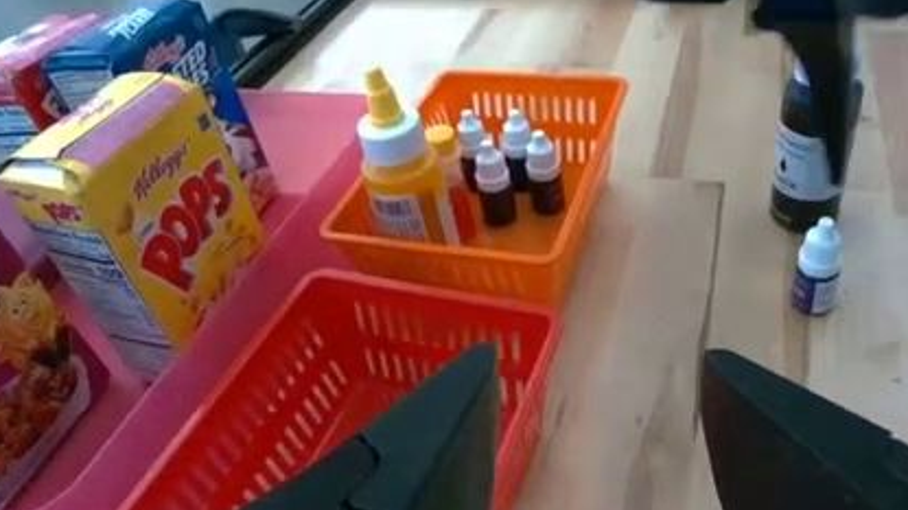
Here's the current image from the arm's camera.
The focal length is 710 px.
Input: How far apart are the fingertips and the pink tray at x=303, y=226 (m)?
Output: 0.234
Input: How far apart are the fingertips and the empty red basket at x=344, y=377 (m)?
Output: 0.227
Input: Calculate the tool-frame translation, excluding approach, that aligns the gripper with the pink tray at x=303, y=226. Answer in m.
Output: left by 0.114 / down by 0.040
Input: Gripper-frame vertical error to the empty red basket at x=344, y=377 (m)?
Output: down by 0.103
